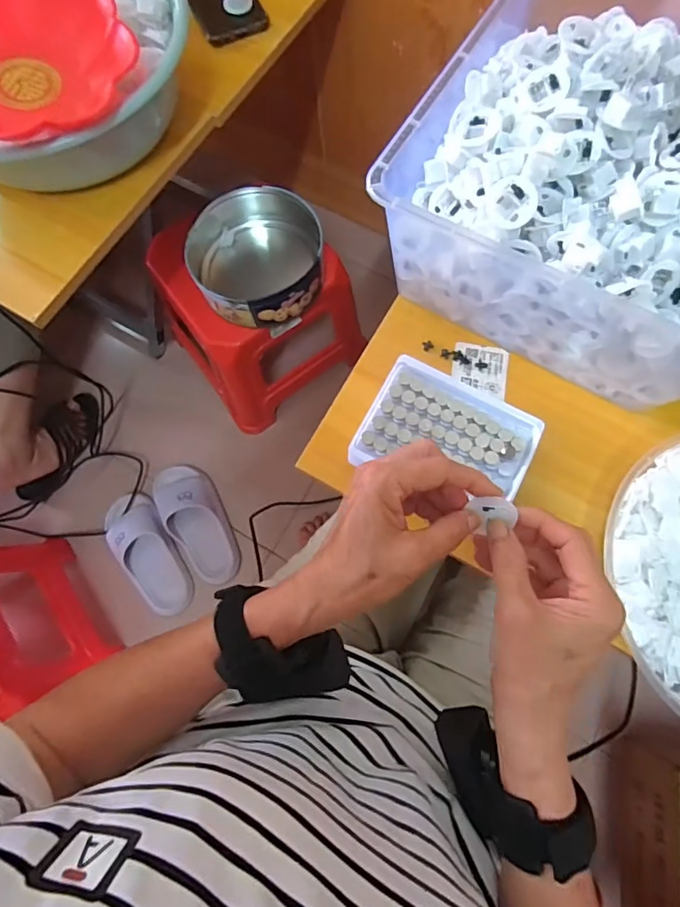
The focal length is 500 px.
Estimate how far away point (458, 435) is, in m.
0.393
